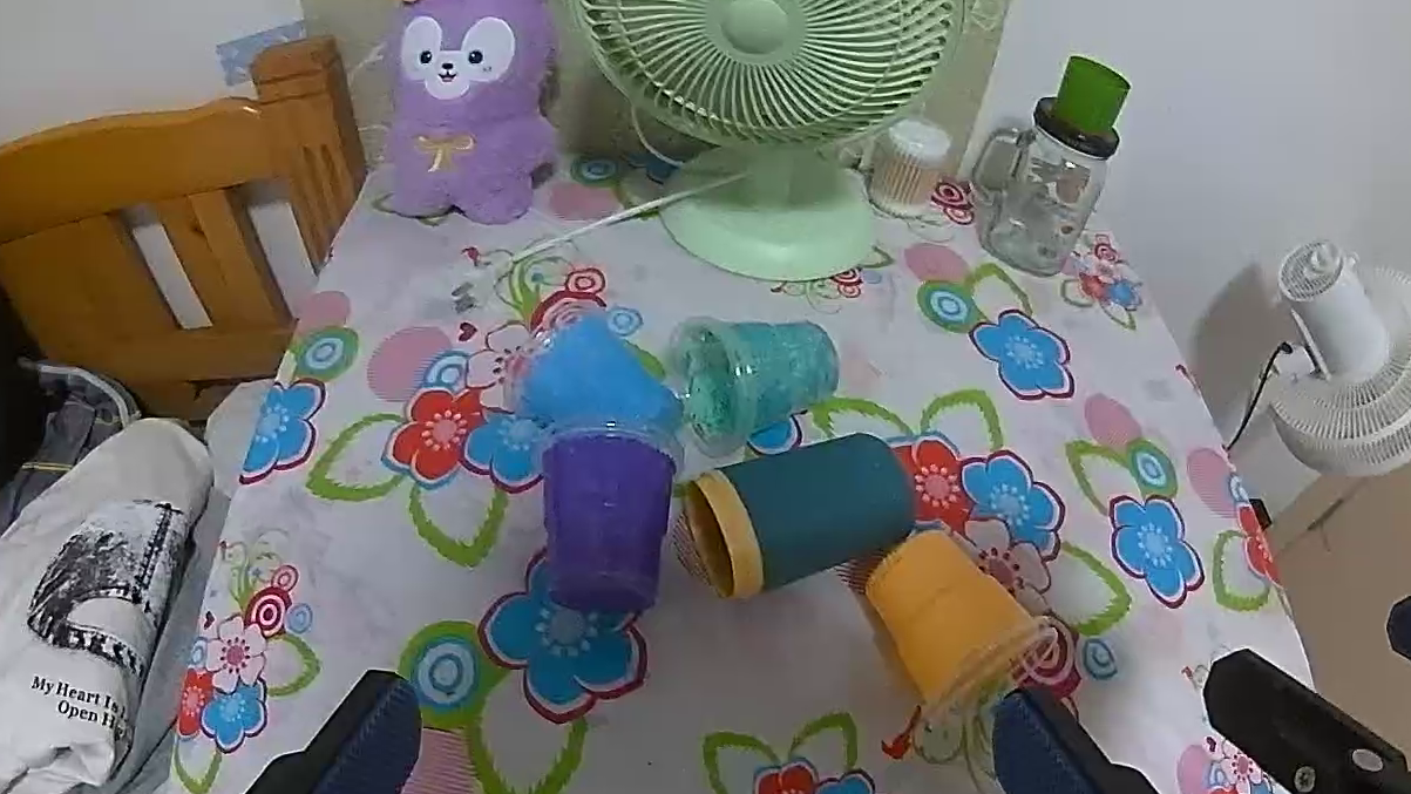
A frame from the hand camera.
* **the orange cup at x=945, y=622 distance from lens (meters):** 0.313
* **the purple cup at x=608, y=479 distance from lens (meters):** 0.333
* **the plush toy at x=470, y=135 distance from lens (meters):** 0.472
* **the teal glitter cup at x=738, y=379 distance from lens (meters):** 0.372
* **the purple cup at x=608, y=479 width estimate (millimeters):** 60
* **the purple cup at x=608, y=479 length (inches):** 3.4
